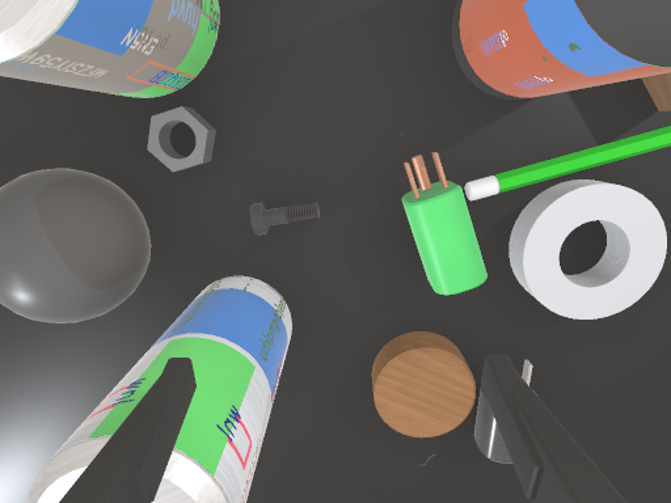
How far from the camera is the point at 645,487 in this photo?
0.261m

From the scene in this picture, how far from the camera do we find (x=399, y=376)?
0.731ft

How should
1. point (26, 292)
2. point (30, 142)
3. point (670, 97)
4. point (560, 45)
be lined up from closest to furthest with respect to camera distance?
point (560, 45) → point (26, 292) → point (670, 97) → point (30, 142)

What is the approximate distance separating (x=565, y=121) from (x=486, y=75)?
2.14 inches

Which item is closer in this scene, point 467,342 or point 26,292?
point 26,292

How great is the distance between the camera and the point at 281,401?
0.252 meters

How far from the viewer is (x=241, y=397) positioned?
143mm

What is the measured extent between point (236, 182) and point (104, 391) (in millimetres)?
142

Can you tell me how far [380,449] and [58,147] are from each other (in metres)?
0.233

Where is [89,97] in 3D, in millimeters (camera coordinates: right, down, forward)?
(-116, -73, 213)

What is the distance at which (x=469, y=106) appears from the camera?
0.210 metres

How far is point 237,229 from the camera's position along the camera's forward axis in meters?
0.228

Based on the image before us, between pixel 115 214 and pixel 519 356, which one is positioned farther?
pixel 519 356

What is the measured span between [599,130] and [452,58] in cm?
7.7

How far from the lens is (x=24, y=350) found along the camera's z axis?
0.813 ft

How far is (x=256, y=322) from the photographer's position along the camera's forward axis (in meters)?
0.188

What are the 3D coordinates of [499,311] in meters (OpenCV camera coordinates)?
(0.086, 0.031, 0.236)
